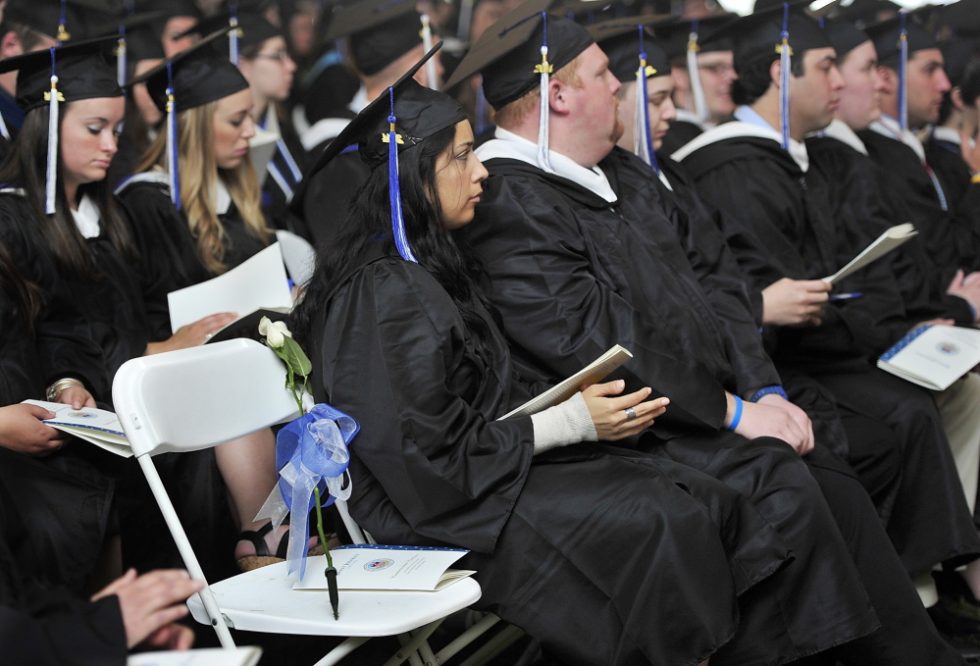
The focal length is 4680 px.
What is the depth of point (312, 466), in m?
7.561
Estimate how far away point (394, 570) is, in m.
7.563
